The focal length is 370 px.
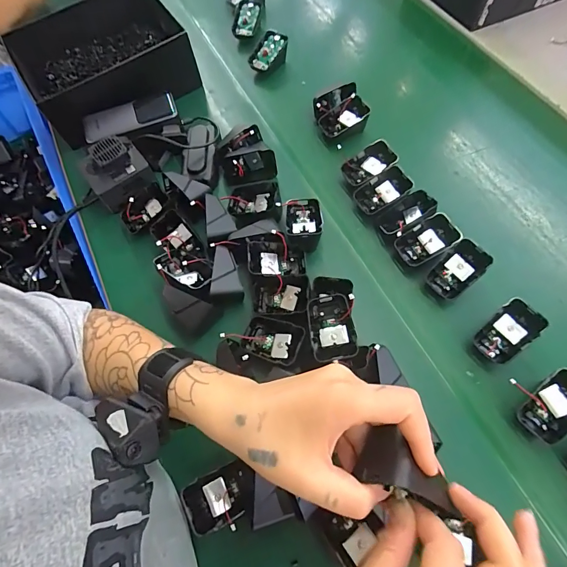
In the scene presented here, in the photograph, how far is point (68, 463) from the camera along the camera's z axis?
21.2 cm

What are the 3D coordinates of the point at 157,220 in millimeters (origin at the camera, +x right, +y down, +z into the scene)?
(-156, -79, 459)

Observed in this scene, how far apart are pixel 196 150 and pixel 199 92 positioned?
0.556 ft

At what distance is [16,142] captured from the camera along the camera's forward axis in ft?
2.597

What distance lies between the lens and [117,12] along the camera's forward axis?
61.1 centimetres

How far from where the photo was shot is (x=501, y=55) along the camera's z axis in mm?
625

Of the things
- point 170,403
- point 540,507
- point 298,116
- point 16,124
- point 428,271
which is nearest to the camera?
point 170,403

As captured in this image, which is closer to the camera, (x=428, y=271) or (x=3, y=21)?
(x=428, y=271)

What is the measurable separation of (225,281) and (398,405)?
25.7cm

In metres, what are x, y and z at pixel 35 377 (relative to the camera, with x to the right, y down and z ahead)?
(-0.182, 0.069, 0.273)

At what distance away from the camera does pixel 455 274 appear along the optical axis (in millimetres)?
436

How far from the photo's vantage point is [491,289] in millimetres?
449

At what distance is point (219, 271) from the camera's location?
421mm

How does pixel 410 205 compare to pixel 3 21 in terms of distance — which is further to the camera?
pixel 3 21

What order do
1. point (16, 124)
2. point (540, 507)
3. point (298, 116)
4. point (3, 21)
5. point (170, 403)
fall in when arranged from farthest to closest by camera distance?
point (16, 124) → point (3, 21) → point (298, 116) → point (540, 507) → point (170, 403)

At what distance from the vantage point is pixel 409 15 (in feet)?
2.504

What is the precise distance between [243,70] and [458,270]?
49.6cm

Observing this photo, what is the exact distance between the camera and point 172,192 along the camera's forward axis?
1.662 feet

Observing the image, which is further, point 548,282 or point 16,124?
point 16,124

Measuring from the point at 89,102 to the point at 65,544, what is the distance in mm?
576

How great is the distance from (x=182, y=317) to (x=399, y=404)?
275 millimetres

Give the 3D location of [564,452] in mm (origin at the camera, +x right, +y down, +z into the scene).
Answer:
(277, 167, 366)

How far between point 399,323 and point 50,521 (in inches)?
13.80
